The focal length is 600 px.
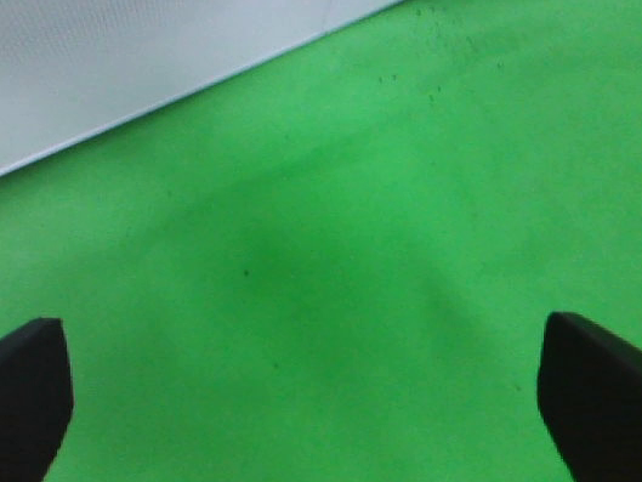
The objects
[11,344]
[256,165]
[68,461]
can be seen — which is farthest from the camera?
[256,165]

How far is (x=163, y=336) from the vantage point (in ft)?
0.81

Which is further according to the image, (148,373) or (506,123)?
(506,123)

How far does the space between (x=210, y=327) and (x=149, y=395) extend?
0.114 ft

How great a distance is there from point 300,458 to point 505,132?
0.18 meters

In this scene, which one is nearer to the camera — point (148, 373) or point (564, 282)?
point (148, 373)

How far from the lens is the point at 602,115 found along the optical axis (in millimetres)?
309

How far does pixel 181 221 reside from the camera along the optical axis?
0.852 feet

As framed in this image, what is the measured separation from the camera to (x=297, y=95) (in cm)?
28.4

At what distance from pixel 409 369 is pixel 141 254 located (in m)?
0.12

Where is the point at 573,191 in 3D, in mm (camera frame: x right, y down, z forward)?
(123, -24, 295)

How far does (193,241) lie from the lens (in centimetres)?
25.8

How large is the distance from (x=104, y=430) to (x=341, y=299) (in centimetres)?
10.7

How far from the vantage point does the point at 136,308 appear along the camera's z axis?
0.25 meters

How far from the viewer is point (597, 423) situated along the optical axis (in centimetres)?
10.5

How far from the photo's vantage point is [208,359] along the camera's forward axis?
9.69 inches

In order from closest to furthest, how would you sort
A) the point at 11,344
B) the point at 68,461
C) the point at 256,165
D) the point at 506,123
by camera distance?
the point at 11,344
the point at 68,461
the point at 256,165
the point at 506,123

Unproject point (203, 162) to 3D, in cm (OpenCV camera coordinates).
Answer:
(-5.3, -3.6, 26.7)

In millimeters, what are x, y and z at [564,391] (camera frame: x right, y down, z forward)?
(45, 28, 115)

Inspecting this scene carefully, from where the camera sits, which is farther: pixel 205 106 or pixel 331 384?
pixel 205 106

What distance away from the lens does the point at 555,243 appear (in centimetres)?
28.5

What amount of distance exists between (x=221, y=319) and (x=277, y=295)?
0.083 ft

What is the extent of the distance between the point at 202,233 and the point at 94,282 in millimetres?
48
